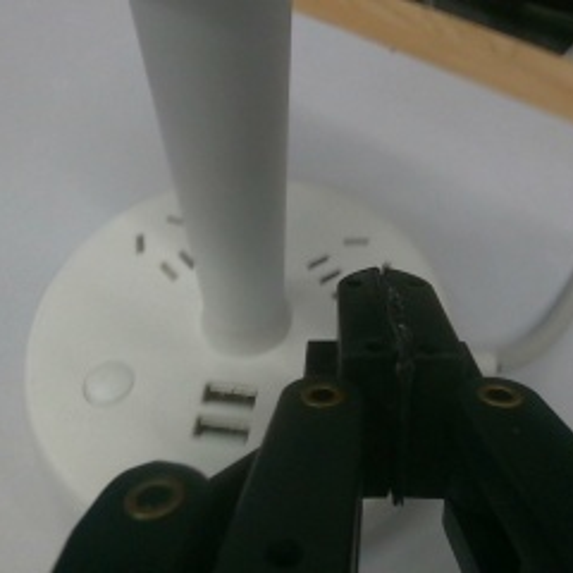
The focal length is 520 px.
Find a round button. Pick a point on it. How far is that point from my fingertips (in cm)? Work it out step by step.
Where the fingertips would meet: at (369, 316), depth ≈ 11.2 cm
Round button: at (108, 385), depth ≈ 12.9 cm
Ahead = object depth - fingertip depth = 12.9 - 11.2 = 1.7 cm
Right of the fingertips ≈ -6.3 cm
Down from the fingertips ≈ 1.8 cm
Straight-line distance = √(ahead² + right² + down²) = √(1.7² + (-6.3)² + 1.8²) = 6.8 cm
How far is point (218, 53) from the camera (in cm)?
7.3
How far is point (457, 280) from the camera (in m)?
0.193
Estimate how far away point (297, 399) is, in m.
0.071
